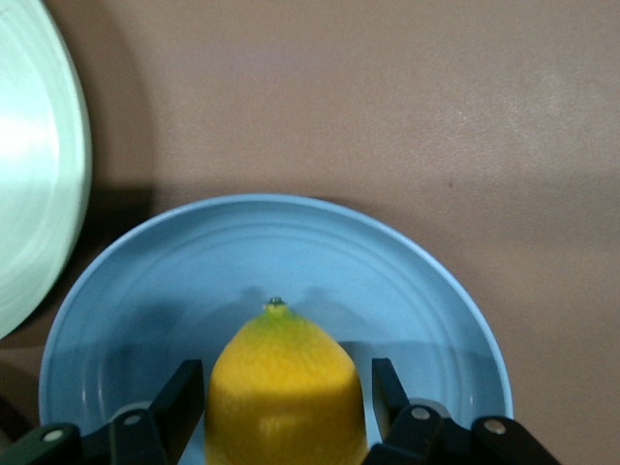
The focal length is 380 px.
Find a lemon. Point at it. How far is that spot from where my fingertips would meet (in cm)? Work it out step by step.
Where the fingertips would meet: pixel (287, 370), depth ≈ 16.4 cm
Lemon: pixel (287, 387), depth ≈ 11.8 cm
Forward = object depth − fingertip depth = 11.8 − 16.4 = -4.6 cm
Right of the fingertips ≈ 0.3 cm
Down from the fingertips ≈ -1.1 cm
Distance = √(forward² + right² + down²) = √((-4.6)² + 0.3² + (-1.1)²) = 4.7 cm
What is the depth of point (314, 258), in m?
0.16
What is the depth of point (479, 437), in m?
0.10
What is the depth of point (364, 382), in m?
0.17
